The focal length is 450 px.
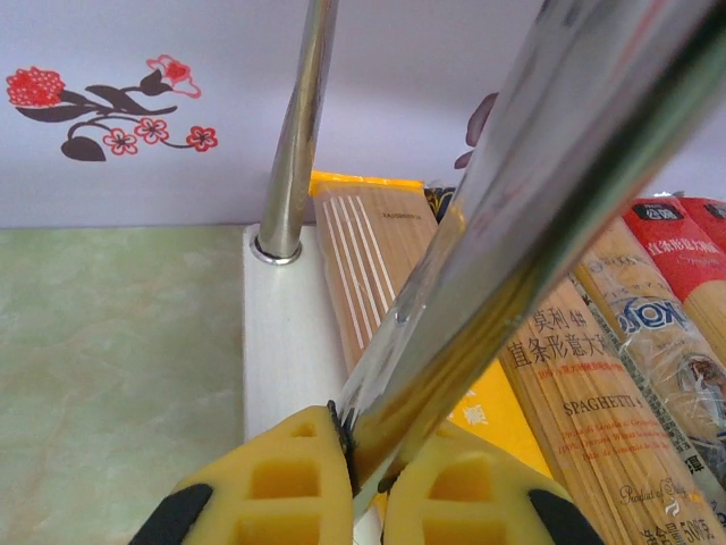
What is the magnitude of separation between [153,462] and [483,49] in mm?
340

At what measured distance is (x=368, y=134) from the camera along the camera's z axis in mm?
344

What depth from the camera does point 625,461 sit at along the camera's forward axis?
201 millimetres

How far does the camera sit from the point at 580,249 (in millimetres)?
50

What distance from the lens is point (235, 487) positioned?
61 millimetres

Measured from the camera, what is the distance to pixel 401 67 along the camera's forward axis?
0.31 meters

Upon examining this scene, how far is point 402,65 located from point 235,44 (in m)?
0.11

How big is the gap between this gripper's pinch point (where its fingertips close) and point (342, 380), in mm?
127

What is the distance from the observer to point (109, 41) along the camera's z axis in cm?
24.7

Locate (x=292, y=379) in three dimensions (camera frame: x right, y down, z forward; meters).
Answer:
(-0.034, 0.052, 0.216)

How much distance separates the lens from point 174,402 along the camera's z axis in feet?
0.85

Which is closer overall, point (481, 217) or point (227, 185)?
point (481, 217)

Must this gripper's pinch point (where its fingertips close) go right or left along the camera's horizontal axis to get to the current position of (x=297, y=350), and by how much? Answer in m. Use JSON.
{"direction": "left", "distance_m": 0.034}

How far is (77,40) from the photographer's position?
0.796 feet

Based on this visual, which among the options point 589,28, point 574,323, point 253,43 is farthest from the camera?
point 253,43

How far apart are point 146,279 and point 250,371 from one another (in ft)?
0.47

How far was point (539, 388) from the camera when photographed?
0.730 feet

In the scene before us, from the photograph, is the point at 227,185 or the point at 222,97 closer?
the point at 222,97

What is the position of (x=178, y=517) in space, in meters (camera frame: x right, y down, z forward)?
(-0.022, 0.030, 0.054)

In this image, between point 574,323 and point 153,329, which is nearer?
point 574,323

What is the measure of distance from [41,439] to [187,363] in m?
0.08

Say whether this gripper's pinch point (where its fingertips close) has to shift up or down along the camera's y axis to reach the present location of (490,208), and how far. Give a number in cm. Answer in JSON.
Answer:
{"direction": "up", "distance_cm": 3.8}

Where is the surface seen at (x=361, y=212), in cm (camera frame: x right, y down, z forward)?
(-0.1, -3.7, 28.2)

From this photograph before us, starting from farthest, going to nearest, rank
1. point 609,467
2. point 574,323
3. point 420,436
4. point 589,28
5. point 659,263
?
point 659,263 > point 574,323 > point 609,467 > point 420,436 > point 589,28

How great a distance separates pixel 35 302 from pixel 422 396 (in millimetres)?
304

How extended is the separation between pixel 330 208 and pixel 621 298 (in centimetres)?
19.5

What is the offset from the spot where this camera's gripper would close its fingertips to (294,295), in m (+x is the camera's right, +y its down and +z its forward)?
(-0.039, -0.017, 0.155)
